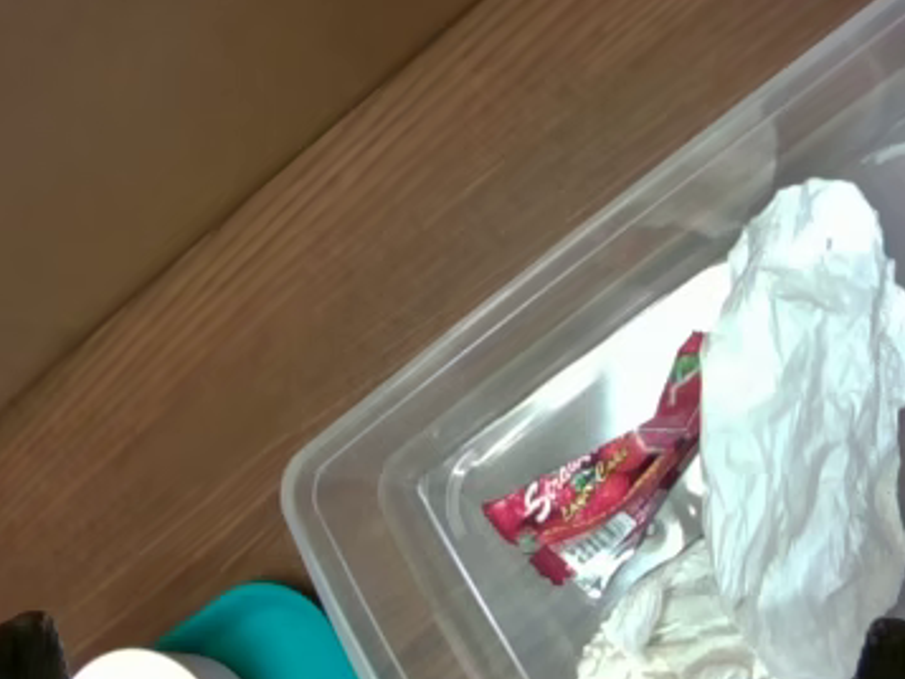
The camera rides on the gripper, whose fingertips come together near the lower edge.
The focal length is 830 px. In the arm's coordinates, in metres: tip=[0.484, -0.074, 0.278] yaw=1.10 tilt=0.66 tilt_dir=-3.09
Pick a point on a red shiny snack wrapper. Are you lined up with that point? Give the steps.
Red shiny snack wrapper: at (607, 487)
Spot straight below the gripper: (691, 522)
Offset right in the image ≈ -0.030 m
Offset up in the image ≈ 0.014 m
Image right, in the arm's axes = (cos(yaw), sin(yaw)) = (cos(1.10), sin(1.10)) = (0.454, 0.891)
Image up, in the arm's axes = (-sin(yaw), cos(yaw)) = (-0.891, 0.454)
Move = offset right × image right + offset up × image up = -0.030 × (0.454, 0.891) + 0.014 × (-0.891, 0.454) = (-0.026, -0.020) m
New position = tip + move = (0.484, -0.074) + (-0.026, -0.020) = (0.458, -0.094) m
Length of the move = √((-0.026)² + (-0.020)²) = 0.033 m
Lined up (within 0.02 m)? 0.033 ≥ 0.02, so no
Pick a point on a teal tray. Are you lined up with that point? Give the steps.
Teal tray: at (264, 632)
Spot straight below the gripper: (691, 522)
Offset right in the image ≈ -0.217 m
Offset up in the image ≈ -0.065 m
Image right, in the arm's axes = (cos(yaw), sin(yaw)) = (cos(1.10), sin(1.10)) = (0.454, 0.891)
Image up, in the arm's axes = (-sin(yaw), cos(yaw)) = (-0.891, 0.454)
Move = offset right × image right + offset up × image up = -0.217 × (0.454, 0.891) + (-0.065) × (-0.891, 0.454) = (-0.041, -0.223) m
New position = tip + move = (0.484, -0.074) + (-0.041, -0.223) = (0.443, -0.297) m
Length of the move = √((-0.041)² + (-0.223)²) = 0.227 m
Lined up (within 0.02 m)? 0.227 ≥ 0.02, so no
